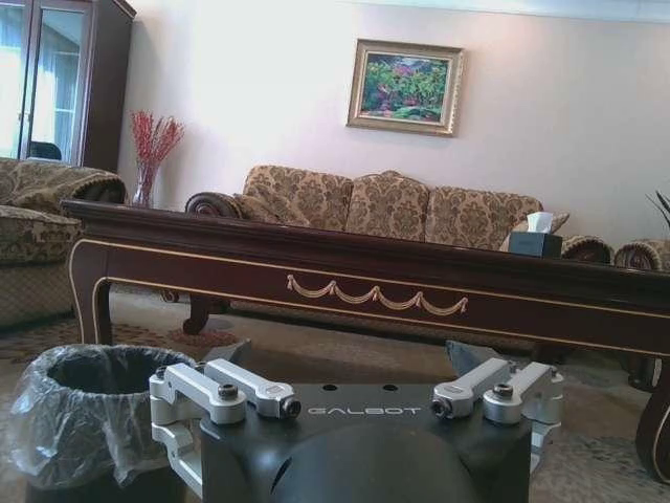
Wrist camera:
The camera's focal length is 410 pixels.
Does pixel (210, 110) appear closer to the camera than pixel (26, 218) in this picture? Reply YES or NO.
NO

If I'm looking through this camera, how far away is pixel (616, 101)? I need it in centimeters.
293 cm

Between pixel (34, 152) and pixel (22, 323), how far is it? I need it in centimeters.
205 cm

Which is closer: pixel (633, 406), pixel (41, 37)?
pixel (633, 406)

